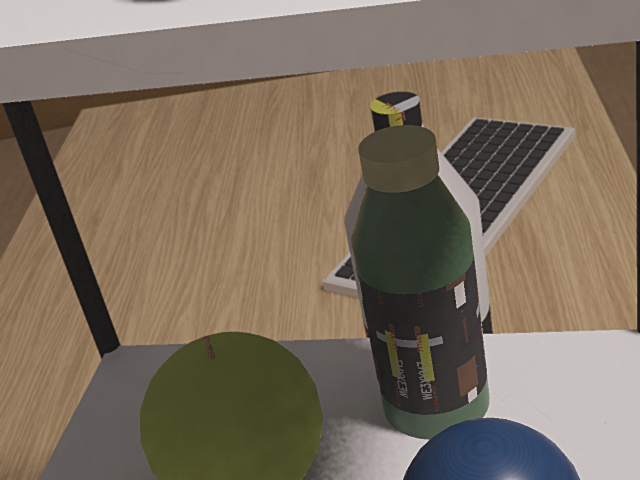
Query: Tell me whether the bottle @ column 418, row 286 is closer to the camera than the surface at column 322, row 301. Yes or no?
Result: yes
Query: Tell me whether the surface at column 289, row 15 is closer to the camera than the surface at column 534, row 181. Yes or no?
Result: yes
Query: Tell me whether the surface at column 475, row 153 is closer to the camera than the surface at column 77, row 447. Yes or no?
Result: no
Query: Tell me whether the surface at column 494, row 133 is closer to the camera than the surface at column 91, row 98. Yes or no?
Result: yes
Query: how far away is the surface at column 77, row 447 from the bottle @ column 418, row 286
[meters]
Result: 0.192
Query: Distance between the surface at column 91, row 98 and the surface at column 494, row 133 please
[meters]
Result: 2.849
Query: Tell me the distance between the surface at column 534, row 181 and the surface at column 475, row 153. [meters]
Result: 0.092
